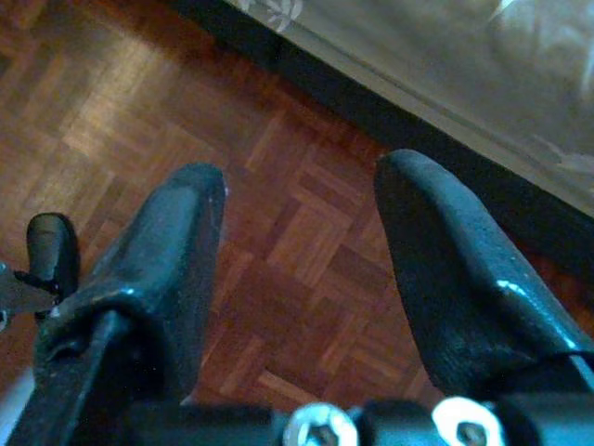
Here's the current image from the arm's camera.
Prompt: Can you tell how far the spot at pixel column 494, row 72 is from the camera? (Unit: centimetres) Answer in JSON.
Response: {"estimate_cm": 36.9}

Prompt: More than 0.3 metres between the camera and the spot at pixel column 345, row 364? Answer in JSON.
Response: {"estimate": true}

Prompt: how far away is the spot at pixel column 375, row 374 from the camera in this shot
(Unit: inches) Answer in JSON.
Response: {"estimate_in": 28.9}

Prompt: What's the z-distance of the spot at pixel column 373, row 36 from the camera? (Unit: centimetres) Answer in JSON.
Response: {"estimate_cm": 40.0}

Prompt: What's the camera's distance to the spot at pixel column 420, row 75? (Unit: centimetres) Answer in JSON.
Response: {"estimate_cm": 42.9}

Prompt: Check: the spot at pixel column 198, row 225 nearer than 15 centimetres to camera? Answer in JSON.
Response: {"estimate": true}

